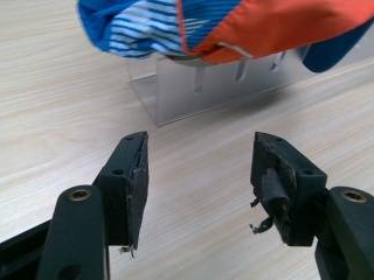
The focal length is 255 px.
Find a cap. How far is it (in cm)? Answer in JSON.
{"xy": [236, 22], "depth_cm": 10.9}
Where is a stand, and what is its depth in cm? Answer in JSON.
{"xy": [207, 88], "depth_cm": 20.1}
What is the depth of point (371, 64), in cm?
29.6
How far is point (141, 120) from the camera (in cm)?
21.6
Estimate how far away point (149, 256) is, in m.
0.152
